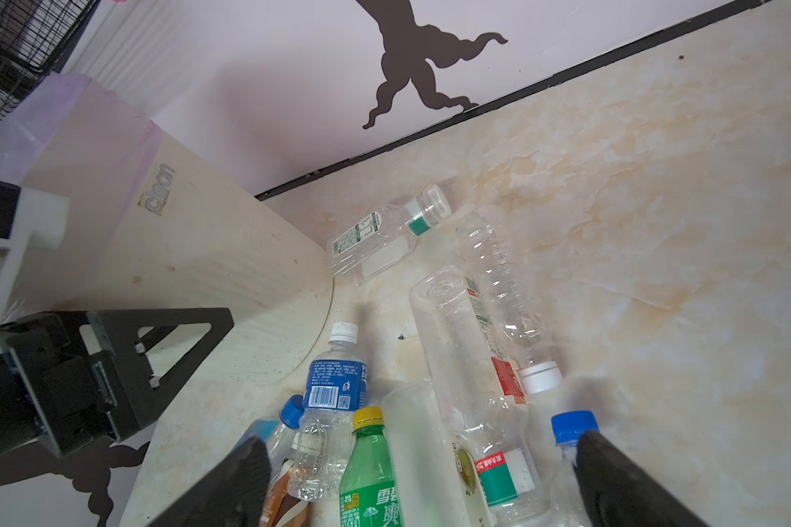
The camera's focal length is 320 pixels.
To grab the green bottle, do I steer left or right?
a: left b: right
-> a: left
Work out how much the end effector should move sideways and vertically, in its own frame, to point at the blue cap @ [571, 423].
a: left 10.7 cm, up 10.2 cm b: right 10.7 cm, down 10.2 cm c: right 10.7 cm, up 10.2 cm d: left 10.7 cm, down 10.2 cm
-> b: right 10.7 cm, down 10.2 cm
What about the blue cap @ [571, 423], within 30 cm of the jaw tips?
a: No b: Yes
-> b: Yes
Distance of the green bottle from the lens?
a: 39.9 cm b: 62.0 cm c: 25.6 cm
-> c: 25.6 cm
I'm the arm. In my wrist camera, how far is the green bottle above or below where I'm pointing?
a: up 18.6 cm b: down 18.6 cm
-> b: down 18.6 cm
